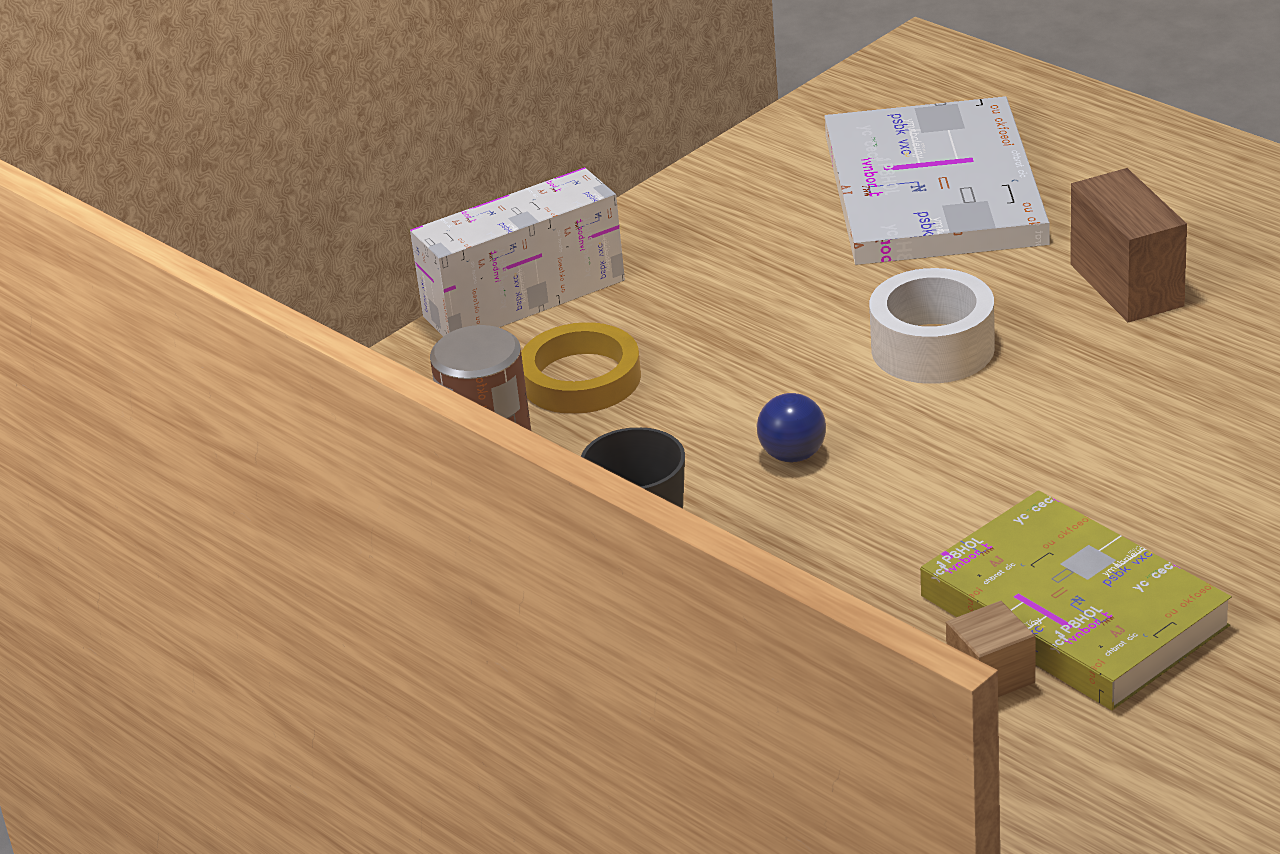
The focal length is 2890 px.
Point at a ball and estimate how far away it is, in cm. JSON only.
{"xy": [791, 427], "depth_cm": 232.8}
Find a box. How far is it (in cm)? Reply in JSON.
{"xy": [934, 181], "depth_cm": 265.8}
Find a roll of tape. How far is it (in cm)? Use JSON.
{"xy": [935, 344], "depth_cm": 241.6}
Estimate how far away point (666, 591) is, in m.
1.55
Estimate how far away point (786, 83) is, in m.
4.17
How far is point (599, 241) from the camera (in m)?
2.57
